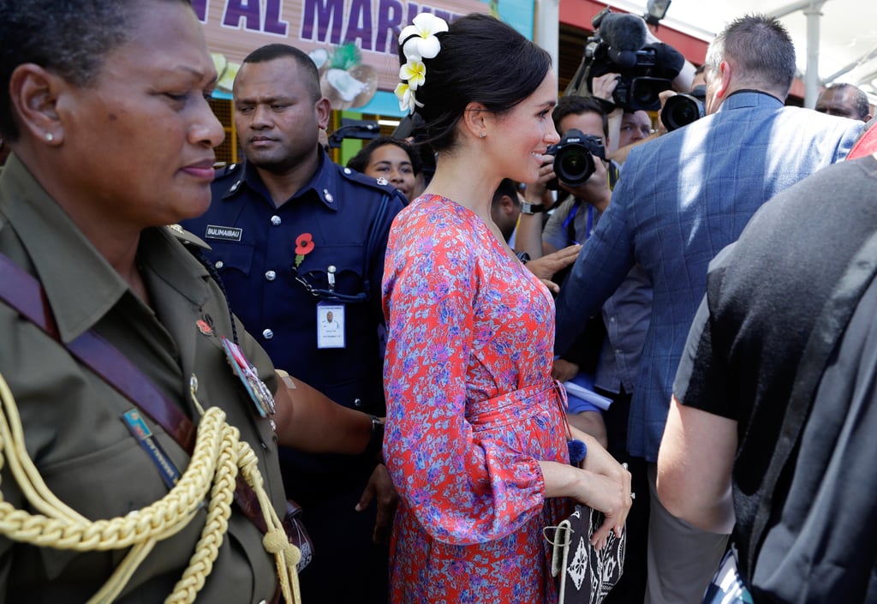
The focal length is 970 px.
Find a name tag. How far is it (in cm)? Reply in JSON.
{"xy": [151, 447], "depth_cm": 101.8}
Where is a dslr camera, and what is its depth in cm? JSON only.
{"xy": [575, 158], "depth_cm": 194.4}
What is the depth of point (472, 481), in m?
1.317
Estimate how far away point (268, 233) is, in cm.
177.2
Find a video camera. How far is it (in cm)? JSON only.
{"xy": [626, 62], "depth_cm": 234.3}
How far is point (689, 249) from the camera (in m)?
1.677
